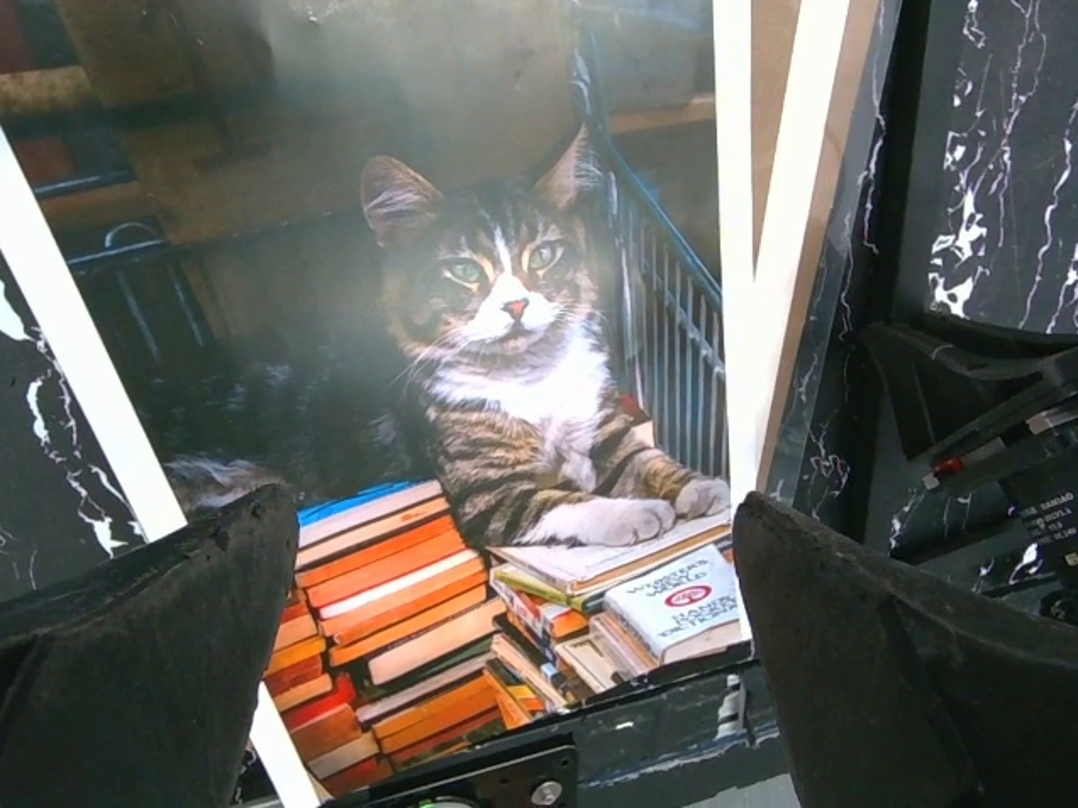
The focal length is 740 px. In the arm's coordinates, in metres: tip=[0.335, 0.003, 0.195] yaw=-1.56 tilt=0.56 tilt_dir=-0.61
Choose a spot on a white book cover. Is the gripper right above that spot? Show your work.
White book cover: at (678, 605)
Spot straight below the gripper: (371, 283)
Gap right in the image ≈ 0.164 m
Gap up in the image ≈ -0.210 m
Image right, in the arm's axes = (cos(yaw), sin(yaw)) = (cos(-1.56), sin(-1.56)) = (0.011, -1.000)
Image up, in the arm's axes = (-sin(yaw), cos(yaw)) = (1.000, 0.011)
Move = gap right × image right + gap up × image up = 0.164 × (0.011, -1.000) + (-0.210) × (1.000, 0.011) = (-0.208, -0.166) m
Goal = tip + move = (0.335, 0.003) + (-0.208, -0.166) = (0.127, -0.163) m
Distance to move = √((-0.208)² + (-0.166)²) = 0.266 m
Lined up (within 0.02 m)? 0.266 ≥ 0.02, so no
